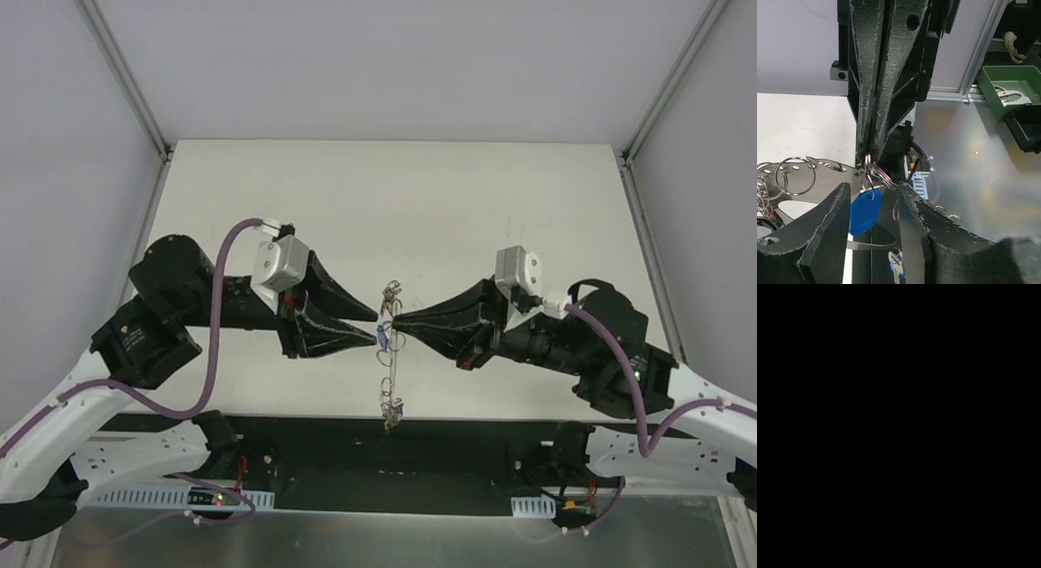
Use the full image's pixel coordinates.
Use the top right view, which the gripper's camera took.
Find the left/right offset of the blue key at column 865, row 213 relative to the tips of the gripper. (in mm)
=> Left: 7 mm
How far does the camera sit from the blue key at column 865, row 213?
A) 175 mm B) 88 mm C) 346 mm D) 683 mm
=> A
